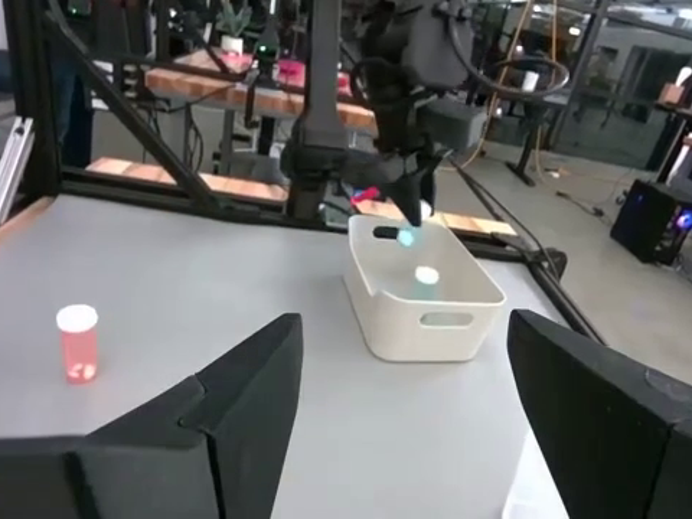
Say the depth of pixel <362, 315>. Close to 51.2 centimeters.
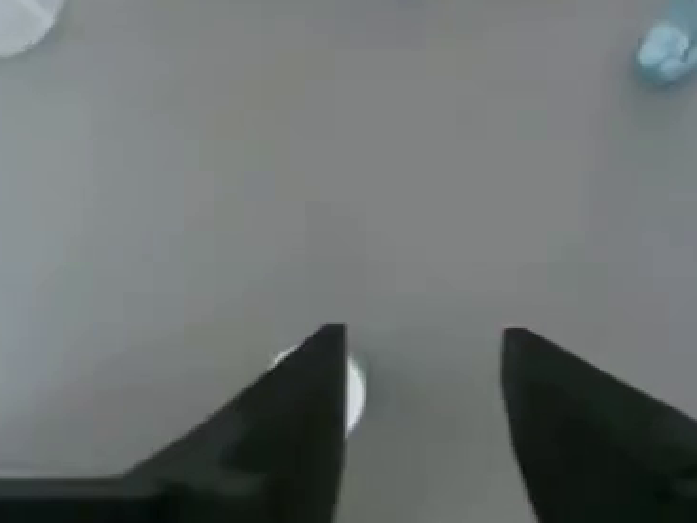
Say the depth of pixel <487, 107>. Close to 21.5 centimeters.
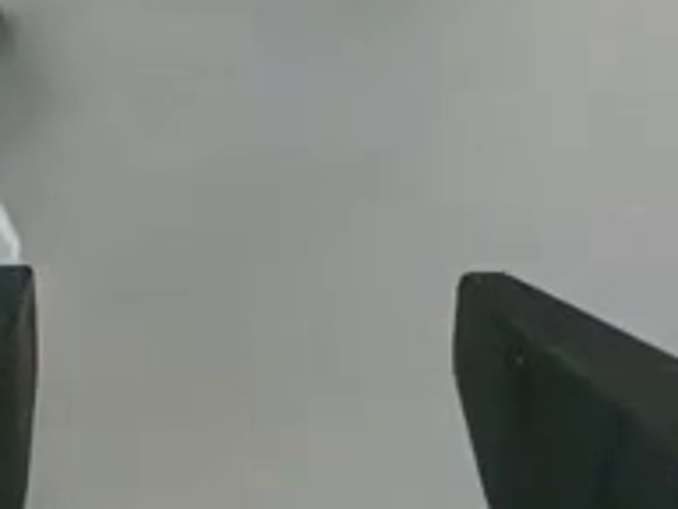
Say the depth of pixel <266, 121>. Close to 49.4 centimeters.
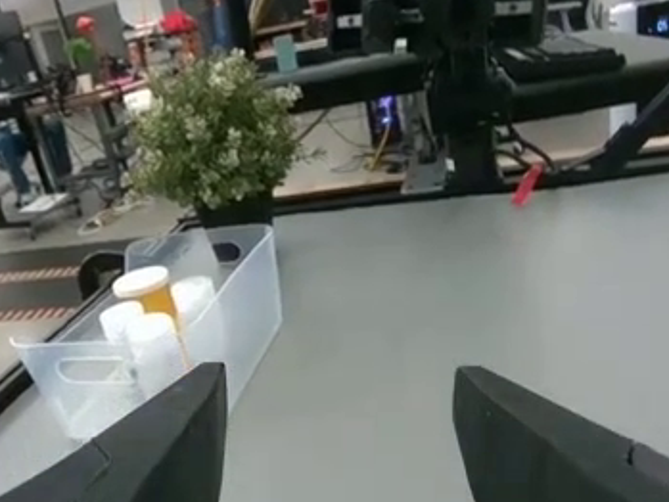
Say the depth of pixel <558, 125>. Close to 65.7 centimeters.
